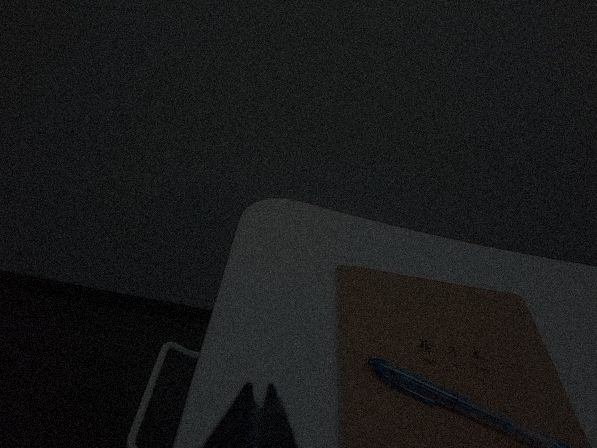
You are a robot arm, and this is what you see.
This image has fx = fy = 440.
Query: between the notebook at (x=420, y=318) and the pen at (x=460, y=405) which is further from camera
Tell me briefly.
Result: Probably the notebook.
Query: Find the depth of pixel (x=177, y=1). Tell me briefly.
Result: 680 millimeters, roughly.
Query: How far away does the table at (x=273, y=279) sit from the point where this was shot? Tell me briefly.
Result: Somewhere near 388 millimeters.
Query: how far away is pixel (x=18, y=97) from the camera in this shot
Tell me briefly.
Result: 813 millimeters.
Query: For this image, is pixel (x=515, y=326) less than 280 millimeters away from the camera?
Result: no
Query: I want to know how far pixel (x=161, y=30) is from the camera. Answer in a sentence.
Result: The depth is 711 millimeters.
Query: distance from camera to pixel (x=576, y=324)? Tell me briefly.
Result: About 408 millimeters.
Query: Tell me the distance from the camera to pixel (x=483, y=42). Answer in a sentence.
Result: It's 669 millimeters away.
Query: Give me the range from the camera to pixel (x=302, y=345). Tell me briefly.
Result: Approximately 339 millimeters.
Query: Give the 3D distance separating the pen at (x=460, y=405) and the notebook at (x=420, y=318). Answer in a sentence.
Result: They're about 81 millimeters apart.
